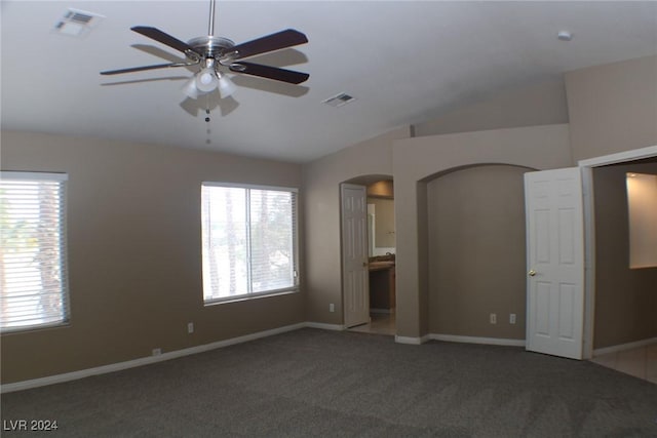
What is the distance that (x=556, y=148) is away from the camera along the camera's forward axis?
573 cm

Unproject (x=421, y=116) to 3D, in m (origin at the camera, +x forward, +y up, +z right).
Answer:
(6.57, 1.37, 1.24)

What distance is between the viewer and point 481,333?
645 cm

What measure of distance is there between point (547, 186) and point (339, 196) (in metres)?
2.94

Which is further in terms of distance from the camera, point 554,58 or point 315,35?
point 554,58

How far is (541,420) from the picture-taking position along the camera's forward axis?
384cm

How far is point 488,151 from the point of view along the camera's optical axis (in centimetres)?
610

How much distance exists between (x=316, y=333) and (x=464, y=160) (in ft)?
10.5

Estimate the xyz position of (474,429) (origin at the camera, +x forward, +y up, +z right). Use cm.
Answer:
(371, -158, 110)

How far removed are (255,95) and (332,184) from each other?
2.69 meters

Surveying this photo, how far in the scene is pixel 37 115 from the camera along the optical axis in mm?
4578

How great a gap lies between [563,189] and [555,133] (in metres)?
0.69

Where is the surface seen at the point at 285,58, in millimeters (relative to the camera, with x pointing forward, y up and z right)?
(4340, 1408, -375)

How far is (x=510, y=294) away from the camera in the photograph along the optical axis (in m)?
6.30

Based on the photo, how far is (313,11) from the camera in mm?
3635

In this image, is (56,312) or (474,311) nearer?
(56,312)

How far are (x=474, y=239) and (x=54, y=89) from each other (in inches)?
199

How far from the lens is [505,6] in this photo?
3.96 m

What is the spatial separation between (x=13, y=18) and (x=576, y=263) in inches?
218

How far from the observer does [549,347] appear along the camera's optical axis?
5.62 meters

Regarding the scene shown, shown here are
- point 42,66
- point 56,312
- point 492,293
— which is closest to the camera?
point 42,66

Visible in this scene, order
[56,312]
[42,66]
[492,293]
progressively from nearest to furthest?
[42,66]
[56,312]
[492,293]
